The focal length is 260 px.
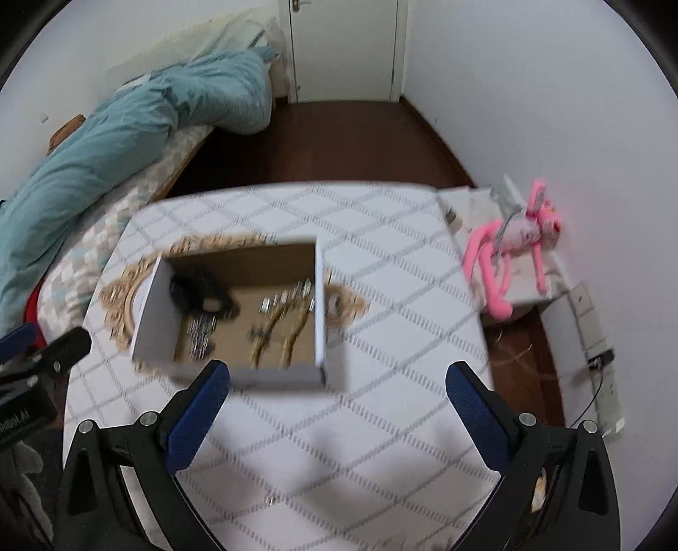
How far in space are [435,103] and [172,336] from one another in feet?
5.53

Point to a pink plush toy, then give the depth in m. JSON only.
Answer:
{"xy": [521, 233], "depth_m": 0.579}

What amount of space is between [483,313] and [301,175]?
982 millimetres

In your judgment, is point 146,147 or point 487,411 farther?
point 146,147

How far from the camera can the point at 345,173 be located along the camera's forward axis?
115.3 cm

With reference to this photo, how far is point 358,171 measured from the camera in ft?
3.81

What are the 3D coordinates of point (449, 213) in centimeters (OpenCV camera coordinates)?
(21.2, -14.0, 44.7)

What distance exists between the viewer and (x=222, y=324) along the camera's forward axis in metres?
0.27

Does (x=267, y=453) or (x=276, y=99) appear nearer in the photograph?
(x=267, y=453)

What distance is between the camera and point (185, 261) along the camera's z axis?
9.71 inches

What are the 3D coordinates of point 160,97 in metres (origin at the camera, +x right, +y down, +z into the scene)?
(-0.447, -0.482, 0.410)

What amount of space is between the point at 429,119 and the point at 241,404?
1772 millimetres

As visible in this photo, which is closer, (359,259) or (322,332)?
(322,332)

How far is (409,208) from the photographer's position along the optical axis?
14.42 inches

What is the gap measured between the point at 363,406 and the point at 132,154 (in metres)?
0.64

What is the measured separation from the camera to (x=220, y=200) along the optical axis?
385mm

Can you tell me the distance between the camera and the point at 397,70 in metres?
1.50

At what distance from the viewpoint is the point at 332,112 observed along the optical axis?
1.60 meters
